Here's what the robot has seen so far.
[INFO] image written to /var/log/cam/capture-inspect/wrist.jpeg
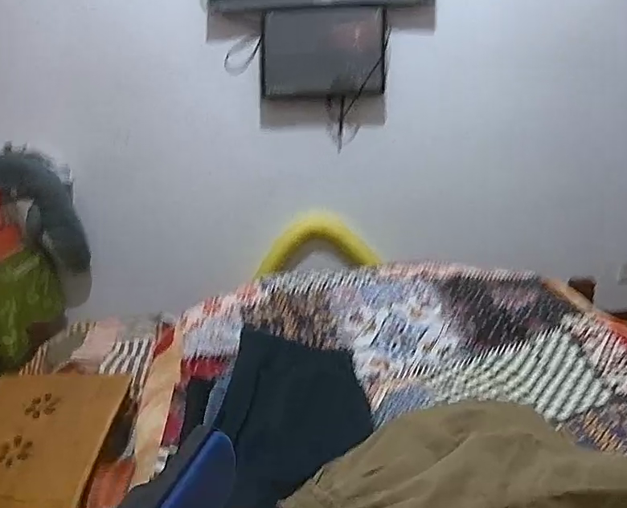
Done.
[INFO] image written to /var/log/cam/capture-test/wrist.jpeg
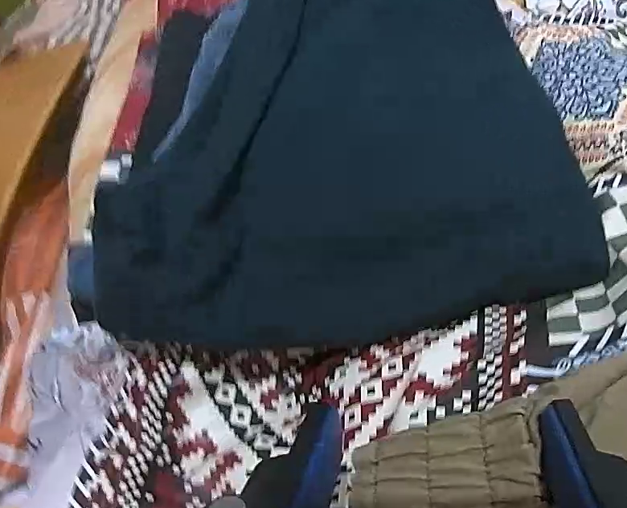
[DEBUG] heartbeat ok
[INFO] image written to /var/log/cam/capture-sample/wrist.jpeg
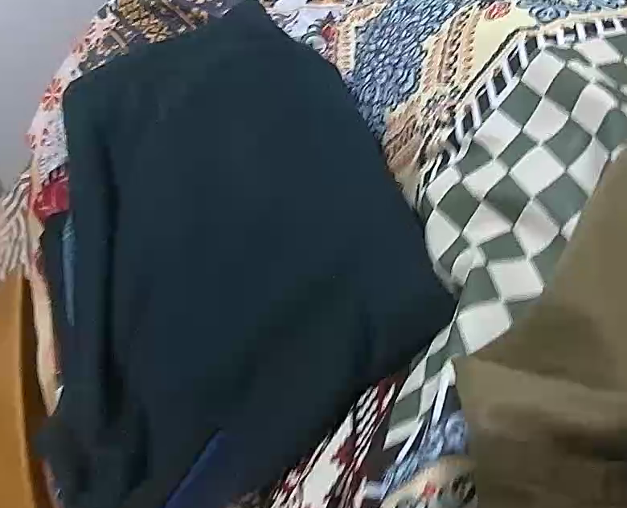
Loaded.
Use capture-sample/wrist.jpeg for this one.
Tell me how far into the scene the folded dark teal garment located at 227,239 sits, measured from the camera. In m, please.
Approximately 0.25 metres.
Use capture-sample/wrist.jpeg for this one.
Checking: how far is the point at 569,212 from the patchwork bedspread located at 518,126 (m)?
Approximately 0.04 metres.
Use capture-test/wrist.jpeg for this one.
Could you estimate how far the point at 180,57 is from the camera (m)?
Approximately 0.33 metres.
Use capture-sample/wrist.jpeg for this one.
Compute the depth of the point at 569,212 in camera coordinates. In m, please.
Approximately 0.13 metres.
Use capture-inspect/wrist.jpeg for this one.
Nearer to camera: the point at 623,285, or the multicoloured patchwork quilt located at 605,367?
The multicoloured patchwork quilt located at 605,367.
